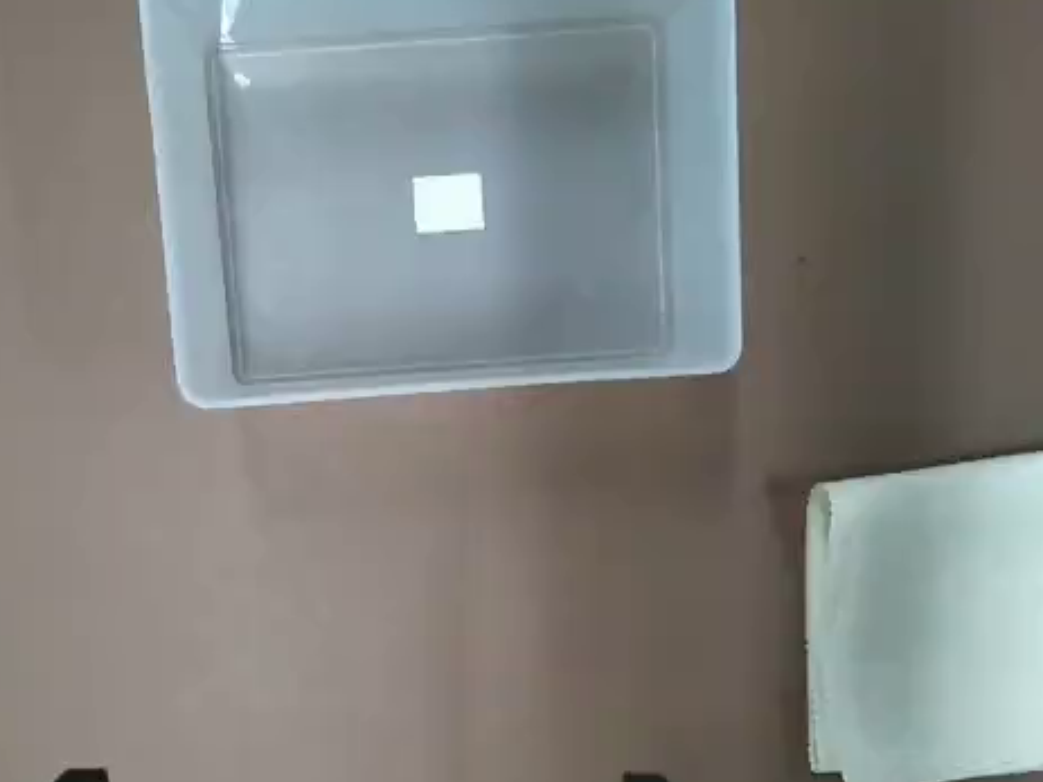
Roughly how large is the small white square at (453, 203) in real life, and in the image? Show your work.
Real span ≈ 4.4 cm
Endpoints: (415, 206), (481, 201)
Span in the image = sqrt((481 - 415)^2 + (206 - 201)^2) = 66 px
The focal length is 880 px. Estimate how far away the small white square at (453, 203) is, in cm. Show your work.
Depth = focal length * real span / span in the image = 880 * 4.4 / 66 = 58.7 cm
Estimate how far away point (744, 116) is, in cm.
57.3
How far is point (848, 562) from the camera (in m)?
0.598
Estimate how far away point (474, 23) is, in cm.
55.9
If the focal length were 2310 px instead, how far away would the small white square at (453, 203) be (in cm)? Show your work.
Depth = focal length * real span / span in the image = 2310 * 4.4 / 66 = 154.0 cm
